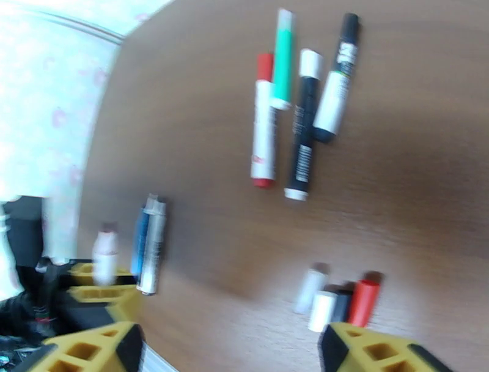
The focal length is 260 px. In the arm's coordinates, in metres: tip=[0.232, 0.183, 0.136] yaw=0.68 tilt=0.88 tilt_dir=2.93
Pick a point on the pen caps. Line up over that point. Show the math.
Pen caps: pixel (336, 298)
Where the gripper would land: (337, 286)
Gap right in the image ≈ 0.003 m
Gap up in the image ≈ -0.008 m
Image right, in the arm's axes = (cos(yaw), sin(yaw)) = (cos(0.68), sin(0.68)) = (0.778, 0.629)
Image up, in the arm's axes = (-sin(yaw), cos(yaw)) = (-0.629, 0.778)
Move = gap right × image right + gap up × image up = 0.003 × (0.778, 0.629) + (-0.008) × (-0.629, 0.778) = (0.007, -0.004) m
Target = tip + move = (0.232, 0.183) + (0.007, -0.004) = (0.239, 0.179) m
Length of the move = √(0.007² + (-0.004)²) = 0.008 m
Already lined up (within 0.02 m)? 0.008 < 0.02, so yes
